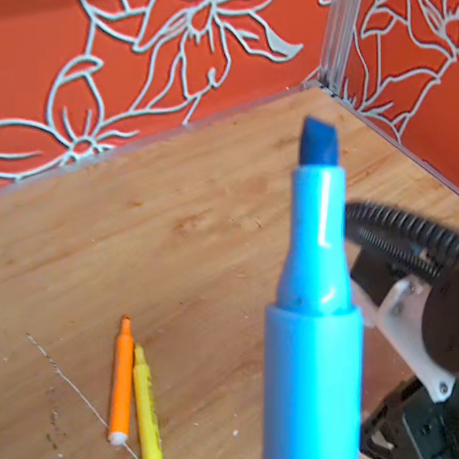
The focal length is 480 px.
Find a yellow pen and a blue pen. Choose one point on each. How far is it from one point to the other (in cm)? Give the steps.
Yellow pen: at (147, 417), depth ≈ 41.2 cm
Blue pen: at (311, 370), depth ≈ 6.7 cm
Offset in the image plane ≈ 16.8 cm
Depth offset = 41.2 - 6.7 = 34.5 cm
Straight-line distance = √(offset in the image plane² + depth offset²) = √(16.8² + 34.5²) = 38.4 cm
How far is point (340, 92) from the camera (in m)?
0.890
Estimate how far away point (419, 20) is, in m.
0.722
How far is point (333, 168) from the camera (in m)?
0.070
